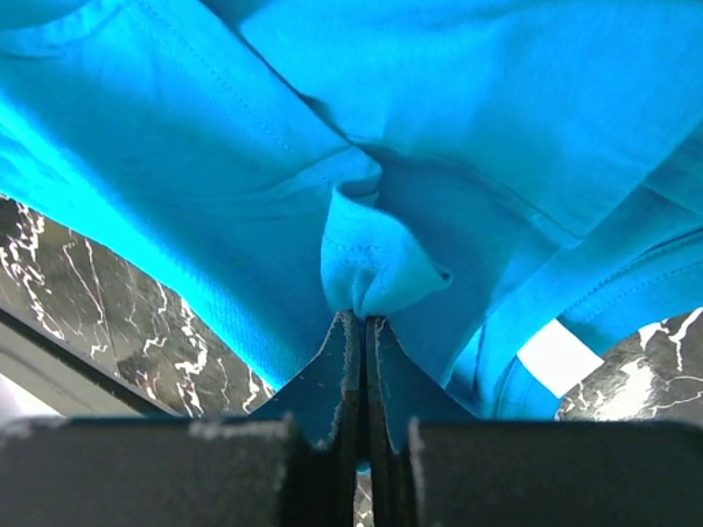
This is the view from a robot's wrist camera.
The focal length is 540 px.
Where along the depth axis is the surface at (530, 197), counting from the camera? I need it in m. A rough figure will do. About 0.15 meters.
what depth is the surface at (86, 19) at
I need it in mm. Its depth is about 196 millimeters.
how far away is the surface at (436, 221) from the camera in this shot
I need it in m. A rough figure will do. I'd estimate 0.17 meters.
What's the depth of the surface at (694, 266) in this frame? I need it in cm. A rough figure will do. Maybe 15 centimeters.
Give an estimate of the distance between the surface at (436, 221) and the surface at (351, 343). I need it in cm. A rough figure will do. Just about 6 centimeters.
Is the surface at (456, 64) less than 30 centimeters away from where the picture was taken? Yes.
